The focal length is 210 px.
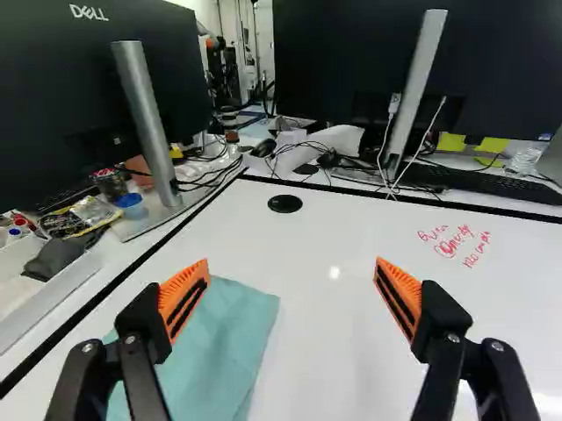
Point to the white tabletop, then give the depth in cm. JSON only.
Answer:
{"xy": [351, 238], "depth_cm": 43.3}

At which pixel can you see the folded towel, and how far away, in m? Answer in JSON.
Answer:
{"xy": [231, 338], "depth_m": 0.251}

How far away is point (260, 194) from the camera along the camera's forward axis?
568 mm

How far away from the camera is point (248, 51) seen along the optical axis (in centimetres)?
494.0

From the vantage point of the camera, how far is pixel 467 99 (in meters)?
0.52

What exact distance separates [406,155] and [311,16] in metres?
0.46

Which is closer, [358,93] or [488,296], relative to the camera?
[488,296]

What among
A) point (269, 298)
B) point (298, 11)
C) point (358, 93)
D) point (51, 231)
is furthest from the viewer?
point (358, 93)

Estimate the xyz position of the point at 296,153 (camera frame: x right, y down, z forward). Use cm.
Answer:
(2.4, -21.1, 68.4)

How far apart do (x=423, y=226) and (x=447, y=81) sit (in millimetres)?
366

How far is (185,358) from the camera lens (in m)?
0.23

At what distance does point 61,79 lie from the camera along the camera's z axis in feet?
0.97

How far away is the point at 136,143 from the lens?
0.45m

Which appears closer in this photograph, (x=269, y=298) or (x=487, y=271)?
(x=269, y=298)

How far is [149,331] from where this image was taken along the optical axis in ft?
0.36

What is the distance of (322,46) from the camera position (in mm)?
525

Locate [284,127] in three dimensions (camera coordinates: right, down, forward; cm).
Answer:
(-1.7, -32.8, 75.4)

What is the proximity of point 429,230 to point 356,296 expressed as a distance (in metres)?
0.26

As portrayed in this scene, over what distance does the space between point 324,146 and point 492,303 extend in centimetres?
61.5
